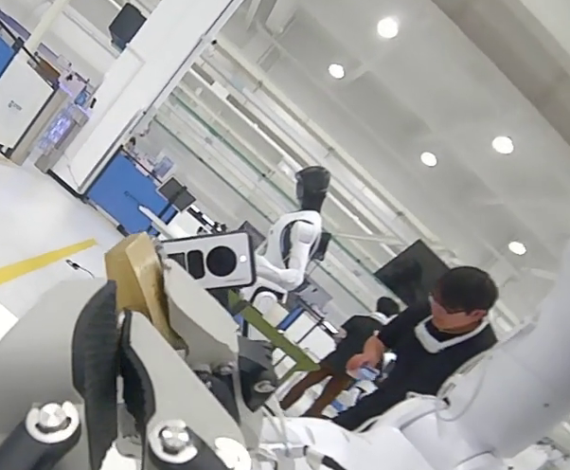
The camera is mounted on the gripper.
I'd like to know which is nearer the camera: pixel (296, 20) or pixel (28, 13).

pixel (28, 13)

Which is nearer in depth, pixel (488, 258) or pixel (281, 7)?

pixel (281, 7)

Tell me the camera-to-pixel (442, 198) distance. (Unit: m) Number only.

8.55

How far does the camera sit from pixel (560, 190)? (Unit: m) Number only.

8.03

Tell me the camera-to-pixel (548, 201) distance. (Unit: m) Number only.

8.18

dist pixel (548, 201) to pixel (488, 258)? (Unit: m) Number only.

1.21

